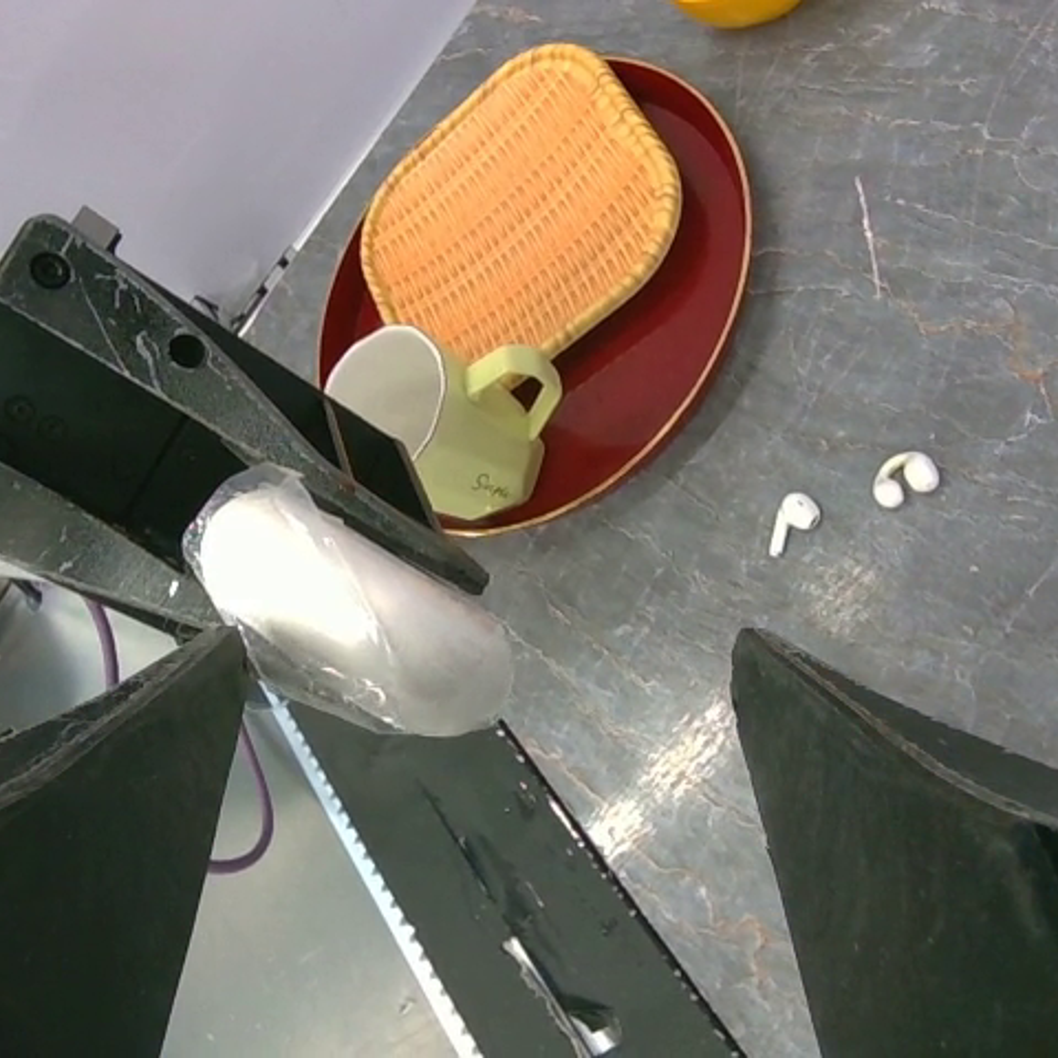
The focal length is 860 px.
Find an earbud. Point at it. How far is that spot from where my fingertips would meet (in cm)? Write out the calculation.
Where the fingertips would meet: pixel (487, 651), depth ~ 14.9 cm
Earbud: pixel (922, 474), depth ~ 37.4 cm
Forward = object depth - fingertip depth = 37.4 - 14.9 = 22.5 cm
Right of the fingertips ~ 18.7 cm
Down from the fingertips ~ -4.5 cm
Straight-line distance = sqrt(forward**2 + right**2 + down**2) = sqrt(22.5**2 + 18.7**2 + (-4.5)**2) = 29.6 cm
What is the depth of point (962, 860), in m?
0.077
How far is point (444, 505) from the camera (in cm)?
44.5
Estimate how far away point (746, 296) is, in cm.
45.0
